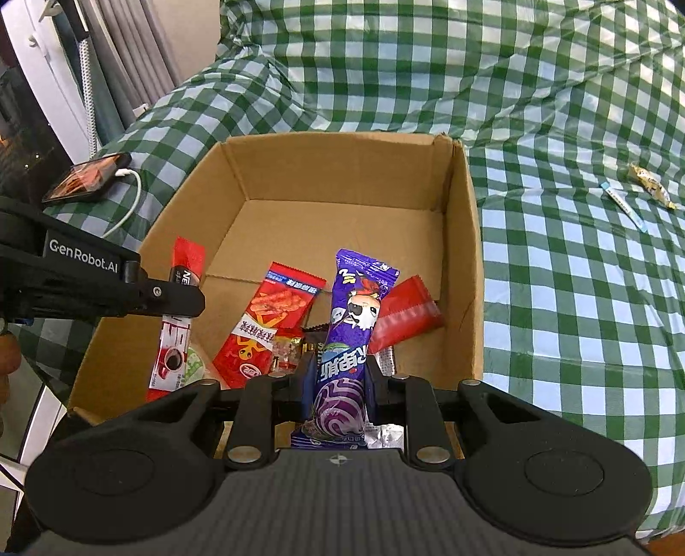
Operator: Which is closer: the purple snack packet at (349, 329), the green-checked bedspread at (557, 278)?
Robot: purple snack packet
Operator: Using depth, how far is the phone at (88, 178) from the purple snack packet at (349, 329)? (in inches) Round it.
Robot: 15
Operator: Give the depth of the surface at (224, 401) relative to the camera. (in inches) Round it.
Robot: 3
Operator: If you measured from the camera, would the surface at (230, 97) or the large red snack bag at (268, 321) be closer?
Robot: large red snack bag at (268, 321)
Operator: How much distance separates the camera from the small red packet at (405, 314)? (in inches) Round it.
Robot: 11
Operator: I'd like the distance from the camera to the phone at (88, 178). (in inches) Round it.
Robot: 11
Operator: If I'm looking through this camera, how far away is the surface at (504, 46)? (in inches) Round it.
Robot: 15
